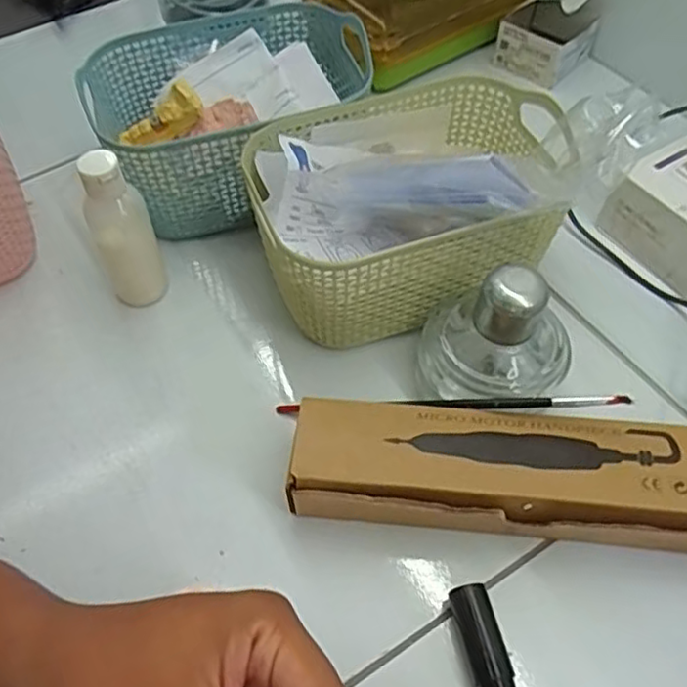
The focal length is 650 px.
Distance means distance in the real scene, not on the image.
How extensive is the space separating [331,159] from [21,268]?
21.0 centimetres

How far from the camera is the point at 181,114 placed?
41.6 centimetres

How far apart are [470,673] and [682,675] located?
3.92 inches

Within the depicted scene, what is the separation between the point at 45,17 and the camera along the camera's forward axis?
1.935 feet

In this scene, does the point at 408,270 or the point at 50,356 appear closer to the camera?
the point at 408,270

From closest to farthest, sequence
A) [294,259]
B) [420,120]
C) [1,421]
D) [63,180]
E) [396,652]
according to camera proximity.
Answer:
[396,652]
[294,259]
[1,421]
[420,120]
[63,180]

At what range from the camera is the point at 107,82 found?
436mm

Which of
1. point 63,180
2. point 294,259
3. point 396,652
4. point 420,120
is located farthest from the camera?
point 63,180

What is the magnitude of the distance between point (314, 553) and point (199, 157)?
0.752 ft

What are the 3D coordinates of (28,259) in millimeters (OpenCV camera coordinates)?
(-205, -54, 417)

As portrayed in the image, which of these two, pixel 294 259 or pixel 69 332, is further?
pixel 69 332

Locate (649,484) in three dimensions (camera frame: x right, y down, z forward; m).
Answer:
(0.135, 0.063, 0.296)

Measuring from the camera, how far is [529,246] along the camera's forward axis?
1.171 feet

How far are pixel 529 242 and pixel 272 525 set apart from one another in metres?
0.199

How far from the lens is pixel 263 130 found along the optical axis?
0.365 meters

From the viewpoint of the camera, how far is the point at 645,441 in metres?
0.308

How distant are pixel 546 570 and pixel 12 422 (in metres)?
0.297

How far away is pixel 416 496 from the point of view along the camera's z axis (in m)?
0.294

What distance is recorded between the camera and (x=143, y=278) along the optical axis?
0.382 m

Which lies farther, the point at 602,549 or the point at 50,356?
the point at 50,356

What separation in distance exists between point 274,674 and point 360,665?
105mm

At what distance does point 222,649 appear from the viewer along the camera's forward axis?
0.660ft

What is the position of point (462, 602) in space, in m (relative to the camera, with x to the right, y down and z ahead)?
(0.053, 0.115, 0.290)
